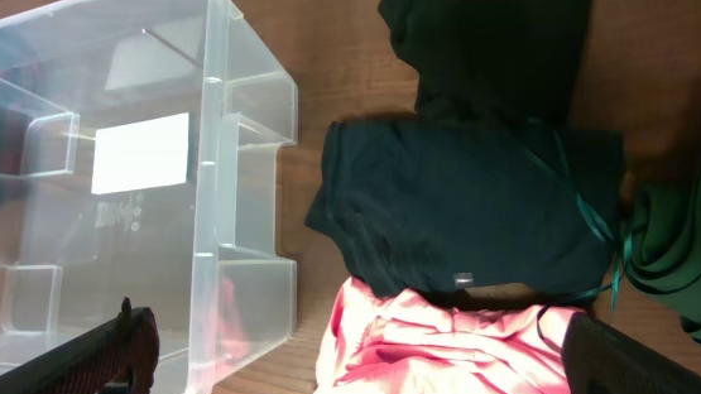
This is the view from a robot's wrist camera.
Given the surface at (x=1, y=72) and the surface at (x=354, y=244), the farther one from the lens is the surface at (x=1, y=72).
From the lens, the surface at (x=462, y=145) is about 0.280 m away.
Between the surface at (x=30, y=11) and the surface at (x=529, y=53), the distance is 0.352 m.
